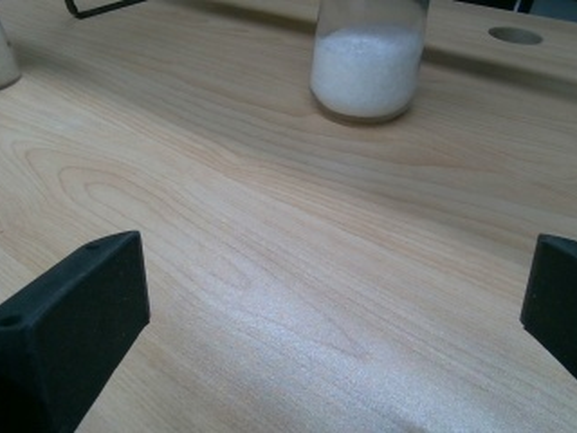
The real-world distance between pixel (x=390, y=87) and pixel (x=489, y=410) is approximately 6 inches.
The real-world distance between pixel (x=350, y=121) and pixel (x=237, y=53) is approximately 5 inches.
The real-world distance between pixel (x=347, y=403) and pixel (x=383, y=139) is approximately 5 inches.
